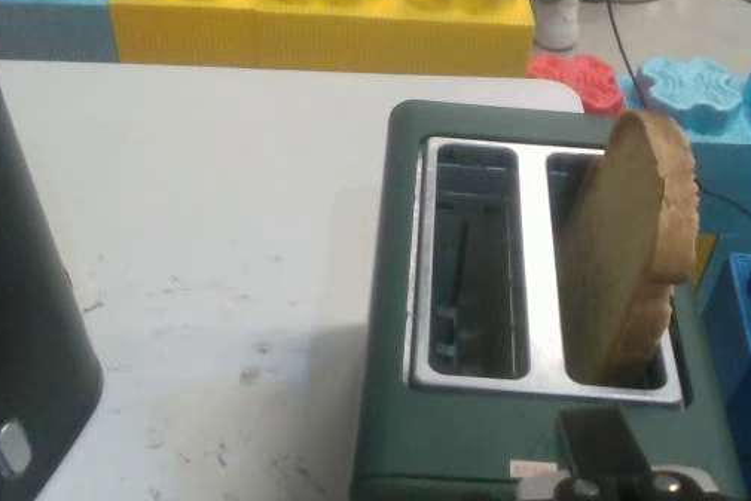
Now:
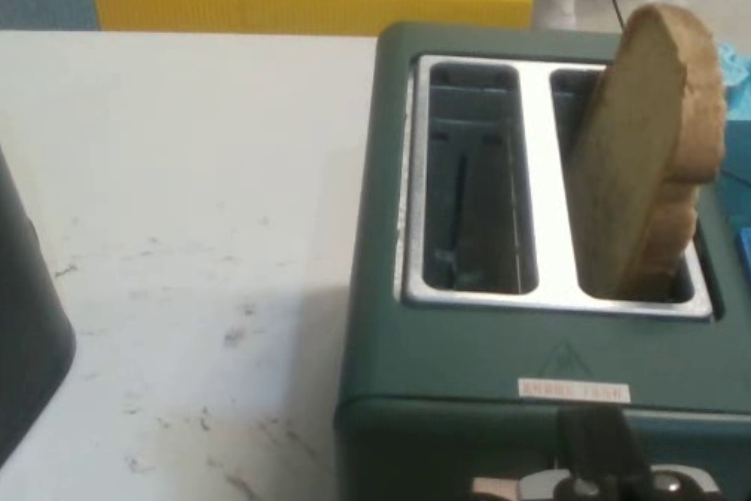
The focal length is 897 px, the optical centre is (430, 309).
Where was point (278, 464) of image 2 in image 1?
[289, 499]
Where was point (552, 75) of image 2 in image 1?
[548, 158]
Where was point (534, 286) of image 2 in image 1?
[526, 370]
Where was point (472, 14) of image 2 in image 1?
[476, 38]
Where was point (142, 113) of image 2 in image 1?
[162, 149]
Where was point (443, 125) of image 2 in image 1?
[449, 197]
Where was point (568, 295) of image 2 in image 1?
[556, 380]
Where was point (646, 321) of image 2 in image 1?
[623, 407]
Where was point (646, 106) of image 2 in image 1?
[630, 206]
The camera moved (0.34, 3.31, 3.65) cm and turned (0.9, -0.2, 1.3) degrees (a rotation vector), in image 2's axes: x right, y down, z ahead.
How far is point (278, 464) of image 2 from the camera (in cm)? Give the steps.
Match in image 1: (289, 499)
Lens distortion: small
With the camera's turn undone = (289, 499) rotated by (-0.9, 0.2, -1.3) degrees = (296, 517)
Disparity in y = 517 - 464 = 53 px
Pixels from centre = 517 - 309 = 208 px
Depth = (focal length · move down - pixels from centre · move ahead) / disparity = (897 · 3.31 - 208 · 3.65) / 53 = (2969.07 - 759.2) / 53 = 2209.87 / 53 = 41.7 cm
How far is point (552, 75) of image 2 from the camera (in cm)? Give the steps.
Match in image 1: (548, 158)
Lens distortion: small
With the camera's turn undone = (548, 158) rotated by (-0.9, 0.2, -1.3) degrees = (548, 170)
Disparity in y = 170 - 75 = 95 px
Pixels from centre = 170 - 309 = -139 px
Depth = (focal length · move down - pixels from centre · move ahead) / disparity = (897 · 3.31 - (-139) · 3.65) / 95 = (2969.07 - (-507.35)) / 95 = 3476.42 / 95 = 36.6 cm
